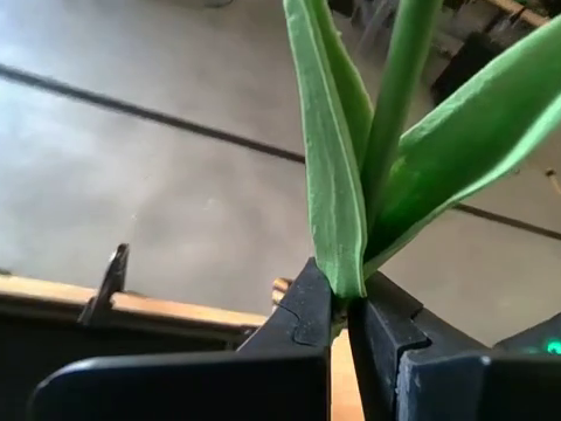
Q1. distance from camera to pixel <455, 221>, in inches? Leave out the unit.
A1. 90.0

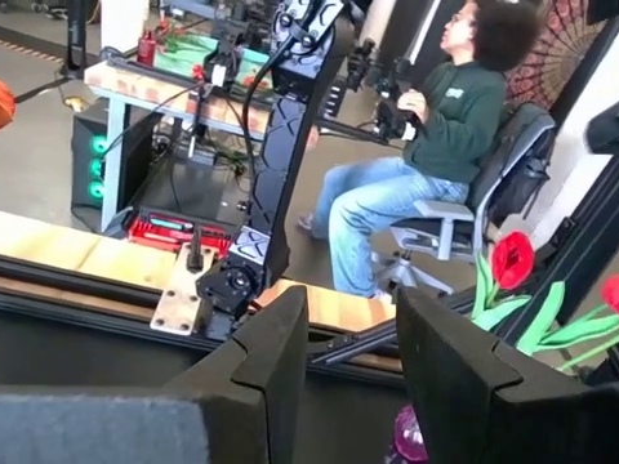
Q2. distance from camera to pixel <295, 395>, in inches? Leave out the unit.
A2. 3.3

